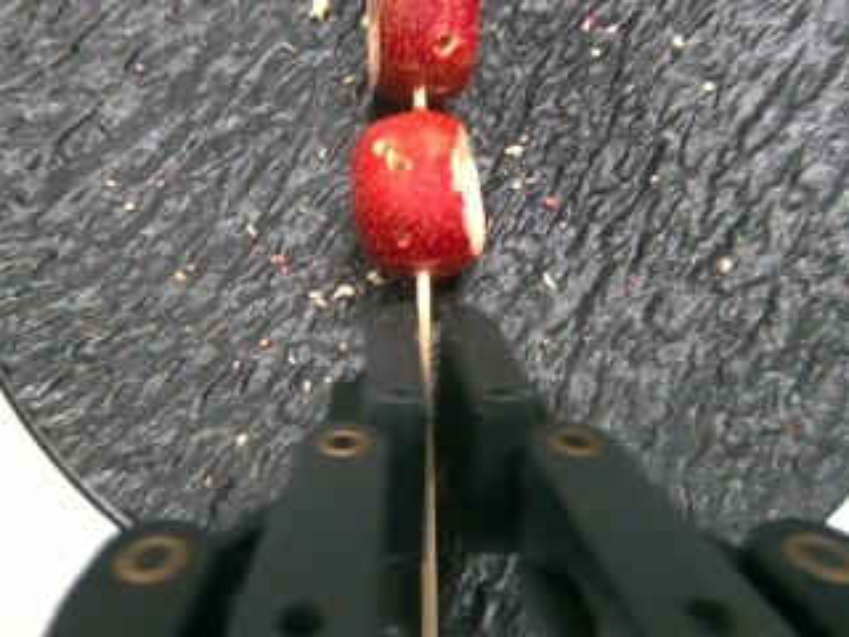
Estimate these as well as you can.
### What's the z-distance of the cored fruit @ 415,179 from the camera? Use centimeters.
9.3 centimeters.

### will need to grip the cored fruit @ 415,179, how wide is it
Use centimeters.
2.1 centimeters.

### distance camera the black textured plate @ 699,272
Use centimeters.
12.6 centimeters.

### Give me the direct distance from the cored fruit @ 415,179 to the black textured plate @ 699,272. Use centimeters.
7.4 centimeters.

